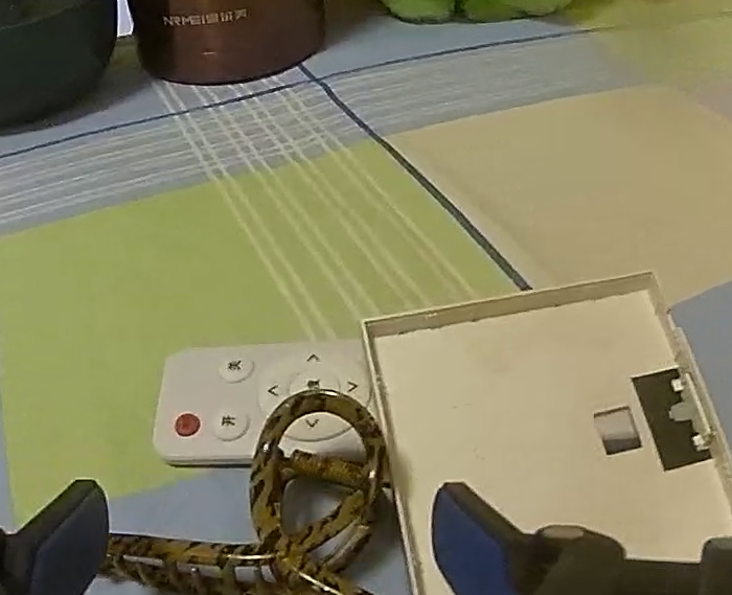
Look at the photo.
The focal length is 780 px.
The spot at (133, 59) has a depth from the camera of 42.7 centimetres.
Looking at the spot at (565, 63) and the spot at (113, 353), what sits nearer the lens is the spot at (113, 353).
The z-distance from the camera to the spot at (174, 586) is 17.2 centimetres.
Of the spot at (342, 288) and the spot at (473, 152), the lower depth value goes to the spot at (342, 288).
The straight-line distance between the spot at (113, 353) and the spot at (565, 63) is 28.9 centimetres.
